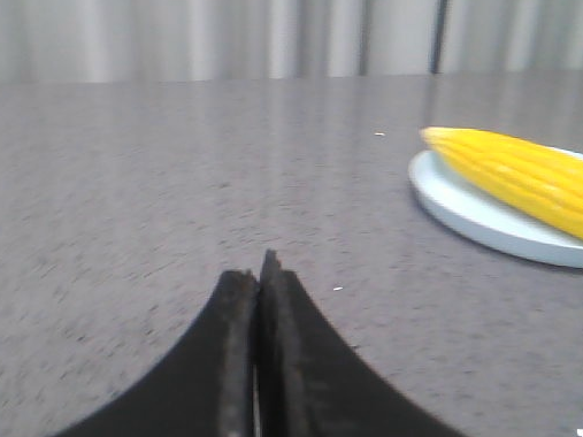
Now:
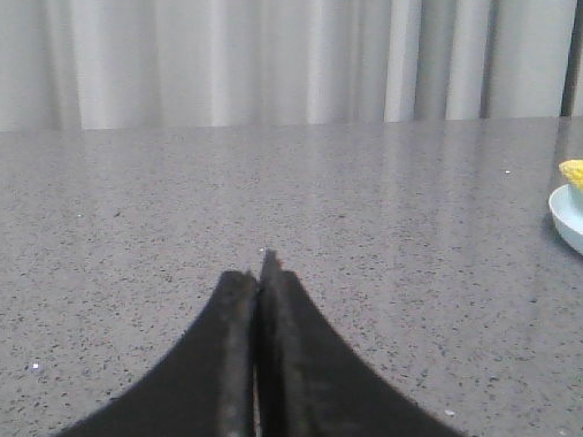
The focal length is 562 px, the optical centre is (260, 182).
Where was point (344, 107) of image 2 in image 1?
[229, 62]
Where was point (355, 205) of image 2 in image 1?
[238, 172]
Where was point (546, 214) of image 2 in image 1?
[410, 178]
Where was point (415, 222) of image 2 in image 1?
[294, 189]
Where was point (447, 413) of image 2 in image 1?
hidden
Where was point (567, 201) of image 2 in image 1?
[428, 165]
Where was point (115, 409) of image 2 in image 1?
on the gripper
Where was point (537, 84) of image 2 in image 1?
[410, 42]
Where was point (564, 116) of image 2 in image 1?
[434, 74]
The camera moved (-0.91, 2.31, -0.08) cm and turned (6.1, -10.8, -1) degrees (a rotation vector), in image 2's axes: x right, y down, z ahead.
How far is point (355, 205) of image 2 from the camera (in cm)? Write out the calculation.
In image 1: (238, 172)
Lens distortion: small
Without the rotation = (238, 172) rotated by (-6.1, 10.8, 1) degrees = (344, 233)
Disparity in y = 233 - 205 = 28 px
Pixels from centre = 233 - 182 = 51 px
Depth = (focal length × move down - pixels from centre × move ahead) / disparity = (562 × 2.31 - 51 × (-0.08)) / 28 = (1298.22 - (-4.08)) / 28 = 1302.3 / 28 = 46.5 cm
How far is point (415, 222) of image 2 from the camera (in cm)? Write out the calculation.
In image 1: (294, 189)
Lens distortion: small
Without the rotation = (294, 189) rotated by (-6.1, 10.8, 1) degrees = (403, 252)
Disparity in y = 252 - 222 = 30 px
Pixels from centre = 252 - 182 = 70 px
Depth = (focal length × move down - pixels from centre × move ahead) / disparity = (562 × 2.31 - 70 × (-0.08)) / 30 = (1298.22 - (-5.6)) / 30 = 1303.82 / 30 = 43.5 cm
